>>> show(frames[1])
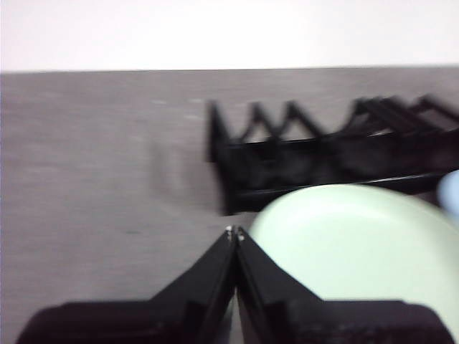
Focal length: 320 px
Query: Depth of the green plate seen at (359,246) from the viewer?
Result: 30.5 cm
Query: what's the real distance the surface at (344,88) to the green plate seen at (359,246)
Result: 47.8 cm
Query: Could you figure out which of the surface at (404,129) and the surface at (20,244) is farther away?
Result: the surface at (404,129)
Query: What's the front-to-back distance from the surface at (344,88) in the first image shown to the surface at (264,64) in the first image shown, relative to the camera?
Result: 10.8 cm
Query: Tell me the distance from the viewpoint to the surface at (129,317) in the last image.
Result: 5.4 cm
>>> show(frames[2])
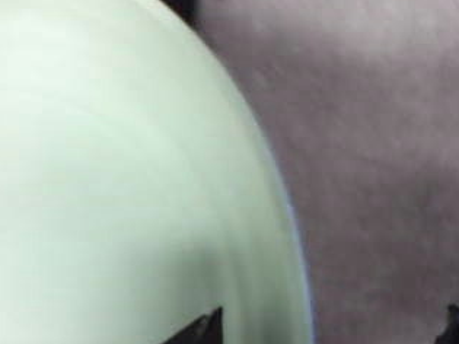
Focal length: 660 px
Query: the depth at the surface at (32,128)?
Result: 17.4 cm
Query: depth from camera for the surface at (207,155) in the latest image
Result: 15.2 cm
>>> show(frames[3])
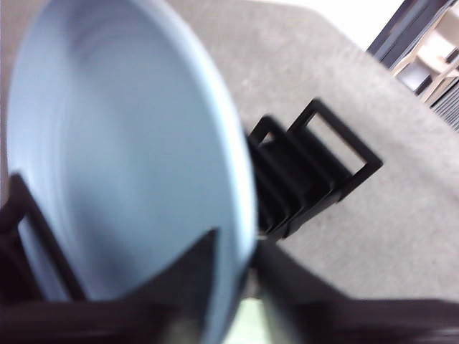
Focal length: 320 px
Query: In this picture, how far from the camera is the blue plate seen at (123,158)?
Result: 20.0 cm
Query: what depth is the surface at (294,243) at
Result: 35.5 cm
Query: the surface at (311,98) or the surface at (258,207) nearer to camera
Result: the surface at (258,207)
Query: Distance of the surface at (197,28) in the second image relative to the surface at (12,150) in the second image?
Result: 18.9 cm
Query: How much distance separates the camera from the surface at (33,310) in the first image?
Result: 23.2 cm
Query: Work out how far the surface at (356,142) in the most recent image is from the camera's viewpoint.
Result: 40.3 cm
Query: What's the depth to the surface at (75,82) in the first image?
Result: 63.1 cm
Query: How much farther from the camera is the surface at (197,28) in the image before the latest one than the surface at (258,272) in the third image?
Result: 23.6 cm
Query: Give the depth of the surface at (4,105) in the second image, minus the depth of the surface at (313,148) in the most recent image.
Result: -25.8 cm
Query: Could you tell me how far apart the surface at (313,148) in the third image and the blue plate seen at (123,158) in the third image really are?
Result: 29.2 cm
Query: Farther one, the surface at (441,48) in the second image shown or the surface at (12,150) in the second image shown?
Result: the surface at (441,48) in the second image shown
